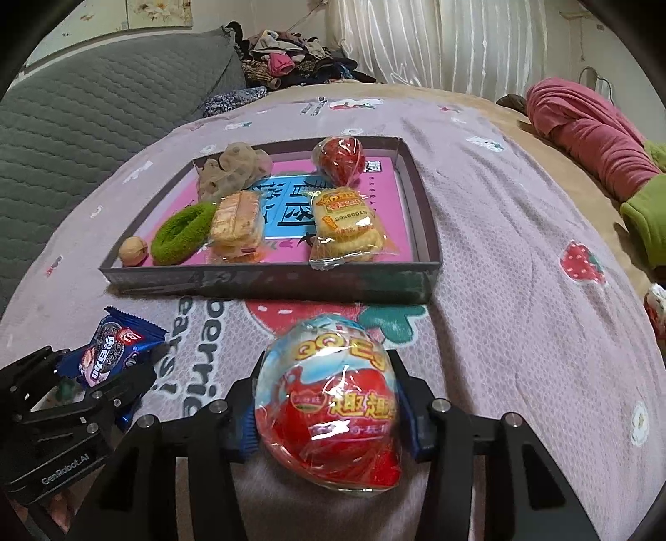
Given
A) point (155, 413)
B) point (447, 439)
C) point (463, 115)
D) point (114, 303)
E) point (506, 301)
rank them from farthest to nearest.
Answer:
point (463, 115), point (114, 303), point (506, 301), point (155, 413), point (447, 439)

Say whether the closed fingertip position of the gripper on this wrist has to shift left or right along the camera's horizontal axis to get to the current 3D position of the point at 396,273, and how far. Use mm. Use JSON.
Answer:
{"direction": "right", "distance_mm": 37}

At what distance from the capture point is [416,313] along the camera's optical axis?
153mm

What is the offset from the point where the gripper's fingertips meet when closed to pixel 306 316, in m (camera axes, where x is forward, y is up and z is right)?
(0.031, 0.020, -0.016)

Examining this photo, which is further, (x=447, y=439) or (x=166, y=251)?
(x=166, y=251)

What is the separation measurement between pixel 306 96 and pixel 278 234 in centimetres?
93.9

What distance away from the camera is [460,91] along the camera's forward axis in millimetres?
1620

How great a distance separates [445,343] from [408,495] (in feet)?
0.276

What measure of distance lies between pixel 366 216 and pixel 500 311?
0.348ft

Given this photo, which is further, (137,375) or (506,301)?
(506,301)

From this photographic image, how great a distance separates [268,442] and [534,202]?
338 mm

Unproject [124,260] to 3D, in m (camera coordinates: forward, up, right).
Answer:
(0.196, 0.031, -0.210)

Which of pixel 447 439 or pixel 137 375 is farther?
pixel 137 375

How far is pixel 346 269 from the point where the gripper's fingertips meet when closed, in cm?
5.2

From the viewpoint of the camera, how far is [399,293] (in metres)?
0.154

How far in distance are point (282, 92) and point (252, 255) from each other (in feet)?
4.476

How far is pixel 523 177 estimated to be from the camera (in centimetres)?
25.8

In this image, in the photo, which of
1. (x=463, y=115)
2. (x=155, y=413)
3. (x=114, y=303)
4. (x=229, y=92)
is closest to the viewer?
(x=155, y=413)

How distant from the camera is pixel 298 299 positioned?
169mm

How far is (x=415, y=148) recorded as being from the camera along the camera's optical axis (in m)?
0.304

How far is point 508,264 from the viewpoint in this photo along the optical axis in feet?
0.542

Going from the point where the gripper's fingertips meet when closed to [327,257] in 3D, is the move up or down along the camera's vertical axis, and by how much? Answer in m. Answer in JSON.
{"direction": "up", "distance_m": 0.056}

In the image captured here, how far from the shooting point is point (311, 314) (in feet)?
0.528

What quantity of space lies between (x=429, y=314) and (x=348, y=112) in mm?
503

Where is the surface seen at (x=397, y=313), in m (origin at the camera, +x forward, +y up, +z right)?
(0.155, -0.014, 0.042)

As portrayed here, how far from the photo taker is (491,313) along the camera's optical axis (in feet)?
0.454

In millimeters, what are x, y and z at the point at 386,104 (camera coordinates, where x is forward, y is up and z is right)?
(520, 482, 145)
